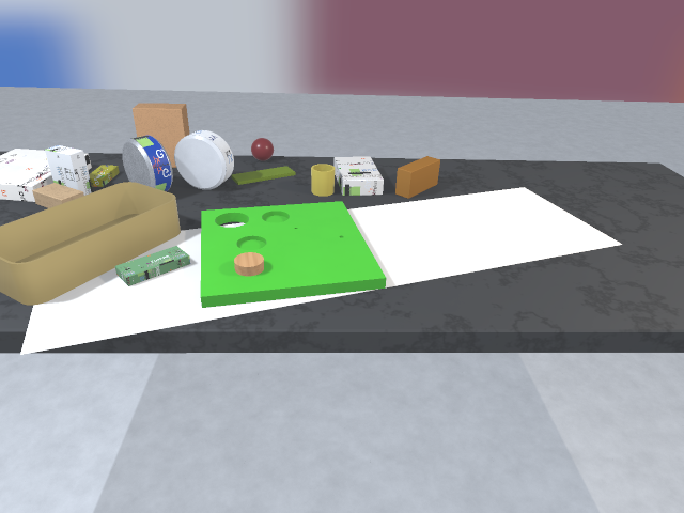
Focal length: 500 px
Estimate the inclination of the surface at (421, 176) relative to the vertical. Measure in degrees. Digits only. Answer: 0
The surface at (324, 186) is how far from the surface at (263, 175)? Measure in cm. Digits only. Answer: 12
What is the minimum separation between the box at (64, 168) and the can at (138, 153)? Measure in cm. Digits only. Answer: 5
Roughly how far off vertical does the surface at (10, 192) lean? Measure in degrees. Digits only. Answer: 0
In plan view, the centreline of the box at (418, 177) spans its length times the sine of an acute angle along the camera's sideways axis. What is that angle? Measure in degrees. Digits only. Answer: 40
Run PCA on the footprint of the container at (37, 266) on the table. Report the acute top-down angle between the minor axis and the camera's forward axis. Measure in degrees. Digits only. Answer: 59
